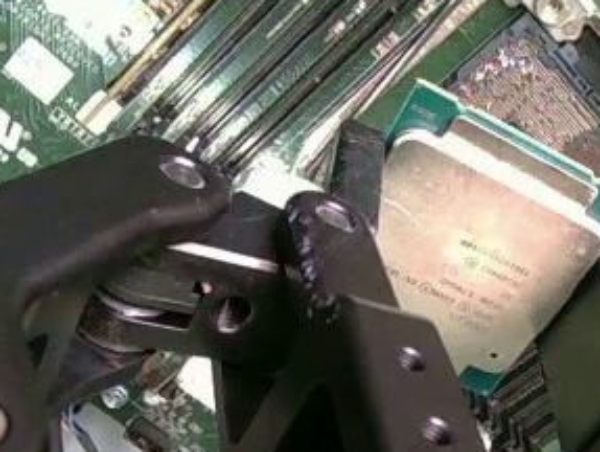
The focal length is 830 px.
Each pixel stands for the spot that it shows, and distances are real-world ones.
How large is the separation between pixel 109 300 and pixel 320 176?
0.12 m

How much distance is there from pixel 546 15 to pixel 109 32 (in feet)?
0.34

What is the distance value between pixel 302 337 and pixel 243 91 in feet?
0.39

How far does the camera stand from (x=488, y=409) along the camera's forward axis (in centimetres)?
23.7

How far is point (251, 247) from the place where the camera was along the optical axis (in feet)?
0.37

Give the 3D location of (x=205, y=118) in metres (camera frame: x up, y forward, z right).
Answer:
(0.026, 0.213, -0.023)

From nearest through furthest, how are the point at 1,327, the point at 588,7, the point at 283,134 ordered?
the point at 1,327, the point at 588,7, the point at 283,134

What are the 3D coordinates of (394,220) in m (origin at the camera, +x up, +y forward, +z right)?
(0.001, 0.143, 0.016)

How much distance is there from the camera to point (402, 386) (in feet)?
0.27

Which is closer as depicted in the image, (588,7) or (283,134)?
(588,7)

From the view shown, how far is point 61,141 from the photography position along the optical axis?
0.737 feet

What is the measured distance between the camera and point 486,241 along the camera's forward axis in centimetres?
14.2

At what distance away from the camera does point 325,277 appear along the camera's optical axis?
0.10 meters

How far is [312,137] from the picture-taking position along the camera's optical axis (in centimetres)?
21.4

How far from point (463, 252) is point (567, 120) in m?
0.08

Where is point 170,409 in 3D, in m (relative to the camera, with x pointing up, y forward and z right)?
(-0.057, 0.260, -0.039)

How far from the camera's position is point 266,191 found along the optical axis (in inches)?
8.76

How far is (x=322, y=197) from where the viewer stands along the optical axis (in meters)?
0.12

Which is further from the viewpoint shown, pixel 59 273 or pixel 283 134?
pixel 283 134

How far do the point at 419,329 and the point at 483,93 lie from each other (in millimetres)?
122

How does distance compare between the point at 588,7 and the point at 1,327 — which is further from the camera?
the point at 588,7

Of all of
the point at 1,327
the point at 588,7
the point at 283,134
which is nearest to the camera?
the point at 1,327

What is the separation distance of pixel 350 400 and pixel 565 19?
13.5 cm
